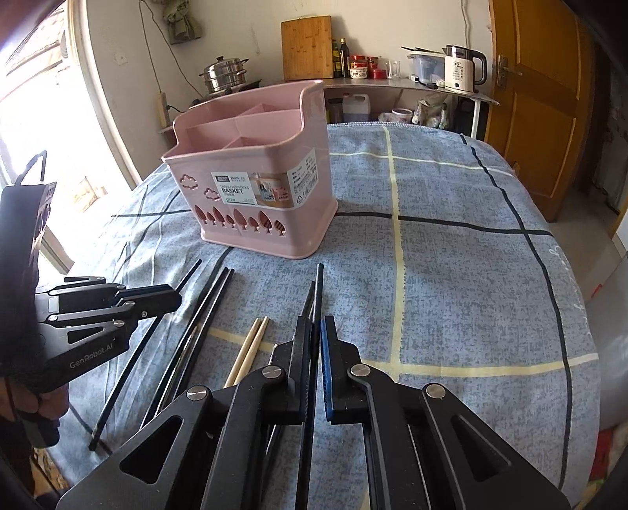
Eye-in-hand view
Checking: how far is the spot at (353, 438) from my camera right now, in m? 0.115 m.
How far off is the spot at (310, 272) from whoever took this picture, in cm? 20.4 cm.
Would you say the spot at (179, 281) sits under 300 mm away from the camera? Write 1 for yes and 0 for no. 1
